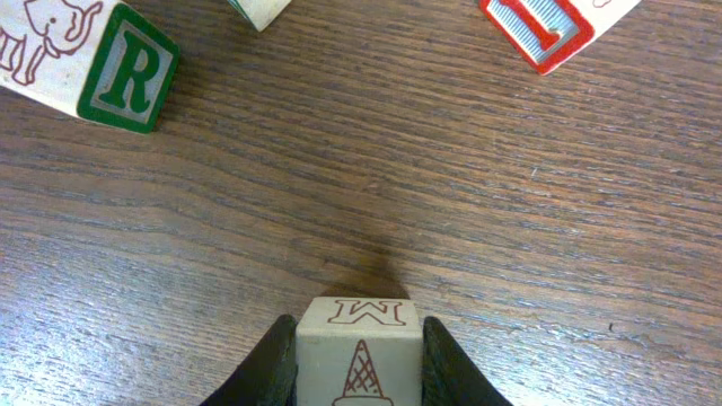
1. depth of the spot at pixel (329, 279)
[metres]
0.116 metres
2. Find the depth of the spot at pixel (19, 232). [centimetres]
12.1 centimetres
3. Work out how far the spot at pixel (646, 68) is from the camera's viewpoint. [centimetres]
11.1 centimetres
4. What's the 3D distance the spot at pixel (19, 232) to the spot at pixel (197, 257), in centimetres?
6.2 centimetres
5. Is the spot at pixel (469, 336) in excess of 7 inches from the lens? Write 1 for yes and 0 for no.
0
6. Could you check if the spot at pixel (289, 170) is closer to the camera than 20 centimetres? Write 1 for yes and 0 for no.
1
